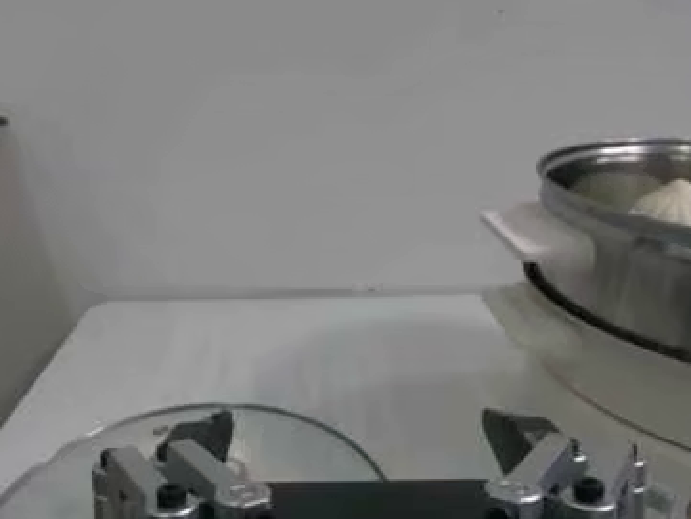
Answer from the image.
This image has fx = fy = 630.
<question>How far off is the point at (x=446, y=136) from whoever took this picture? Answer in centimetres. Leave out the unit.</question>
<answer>72.2</answer>
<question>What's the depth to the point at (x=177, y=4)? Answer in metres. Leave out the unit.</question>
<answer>0.658</answer>
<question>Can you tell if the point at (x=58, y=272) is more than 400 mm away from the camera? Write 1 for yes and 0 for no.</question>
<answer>1</answer>
